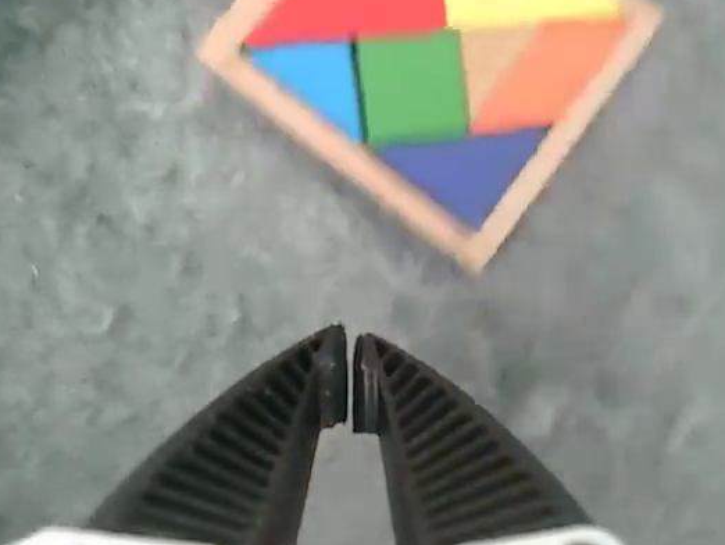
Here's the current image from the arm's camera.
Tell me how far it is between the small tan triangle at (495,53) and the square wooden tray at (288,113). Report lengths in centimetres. 7.5
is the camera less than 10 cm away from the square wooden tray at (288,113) No
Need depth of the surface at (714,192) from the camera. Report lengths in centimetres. 25.3
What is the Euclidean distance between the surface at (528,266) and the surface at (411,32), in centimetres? 9.7
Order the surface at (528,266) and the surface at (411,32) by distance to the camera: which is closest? surface at (411,32)
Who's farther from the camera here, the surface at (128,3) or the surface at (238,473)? surface at (128,3)
